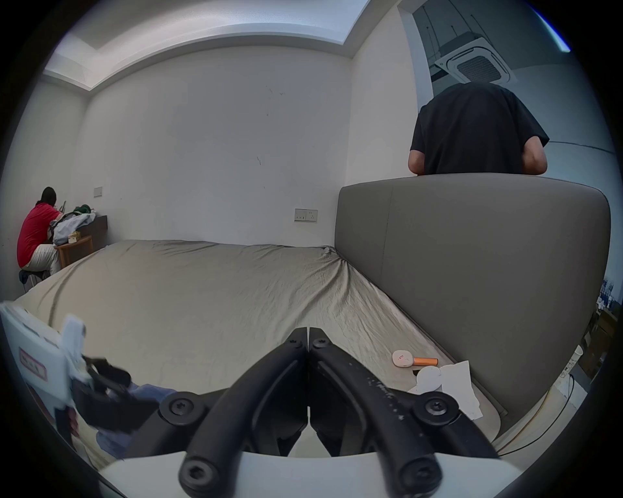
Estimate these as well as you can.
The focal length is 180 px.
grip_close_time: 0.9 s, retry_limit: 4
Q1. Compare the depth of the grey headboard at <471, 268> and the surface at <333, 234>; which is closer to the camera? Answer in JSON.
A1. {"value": "grey headboard at <471, 268>"}

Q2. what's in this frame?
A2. A fisheye view over a black gripper shows a bed with a rumpled beige-grey sheet and a grey headboard, with one person in black behind the headboard and another in red at the far left.

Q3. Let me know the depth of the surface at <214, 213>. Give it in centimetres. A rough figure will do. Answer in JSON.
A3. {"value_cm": 129}

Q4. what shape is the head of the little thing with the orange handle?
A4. It's round, like a disc.

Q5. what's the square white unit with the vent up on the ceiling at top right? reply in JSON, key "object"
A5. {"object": "ceiling air conditioner"}

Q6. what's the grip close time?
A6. The grip close time is 0.9 s.

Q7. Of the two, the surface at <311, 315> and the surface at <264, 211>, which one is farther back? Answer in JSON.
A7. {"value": "surface at <264, 211>"}

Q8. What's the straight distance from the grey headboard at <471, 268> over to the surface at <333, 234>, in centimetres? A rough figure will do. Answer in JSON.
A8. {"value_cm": 120}

